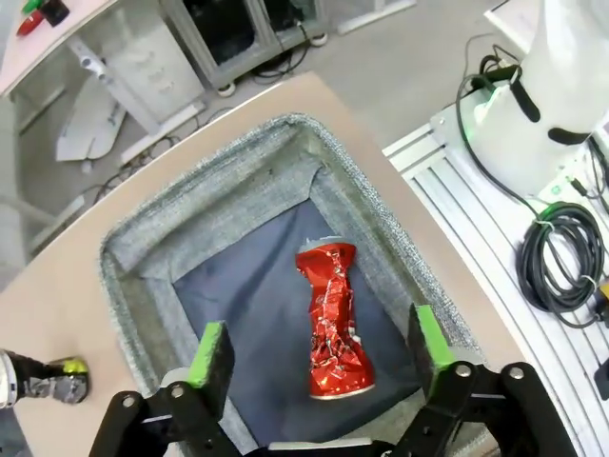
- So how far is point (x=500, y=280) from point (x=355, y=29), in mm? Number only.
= 1464
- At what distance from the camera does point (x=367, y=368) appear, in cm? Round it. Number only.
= 25
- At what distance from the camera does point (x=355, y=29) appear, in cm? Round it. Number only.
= 144
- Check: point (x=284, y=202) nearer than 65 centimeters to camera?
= Yep
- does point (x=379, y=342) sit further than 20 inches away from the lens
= Nope
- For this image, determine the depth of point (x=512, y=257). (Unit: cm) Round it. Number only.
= 41
